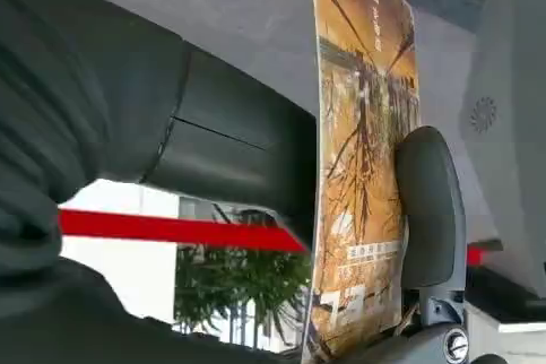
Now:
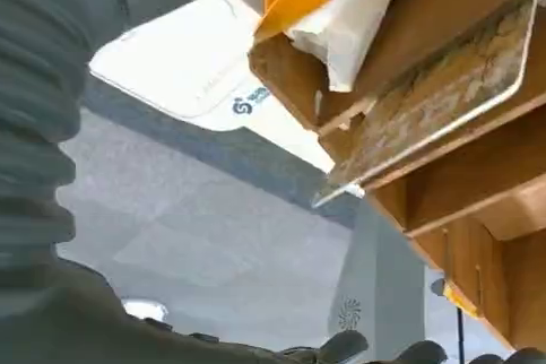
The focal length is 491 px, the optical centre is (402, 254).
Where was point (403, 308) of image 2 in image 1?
[541, 103]
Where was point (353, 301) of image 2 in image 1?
[486, 99]
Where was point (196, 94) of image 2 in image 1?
out of view
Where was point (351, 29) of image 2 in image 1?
out of view
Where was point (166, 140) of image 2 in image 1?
out of view
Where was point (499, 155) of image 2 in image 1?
out of view
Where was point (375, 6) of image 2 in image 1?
out of view
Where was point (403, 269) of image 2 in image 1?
[540, 60]
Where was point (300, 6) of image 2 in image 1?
out of view
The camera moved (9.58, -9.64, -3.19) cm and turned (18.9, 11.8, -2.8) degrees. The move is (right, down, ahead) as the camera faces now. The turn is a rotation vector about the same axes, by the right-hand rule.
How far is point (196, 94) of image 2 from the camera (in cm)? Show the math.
Same point in image 1: out of view, so can't triangulate
Depth: about 22.6 cm
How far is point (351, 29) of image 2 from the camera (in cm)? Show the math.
Same point in image 1: out of view, so can't triangulate
Depth: about 15.2 cm
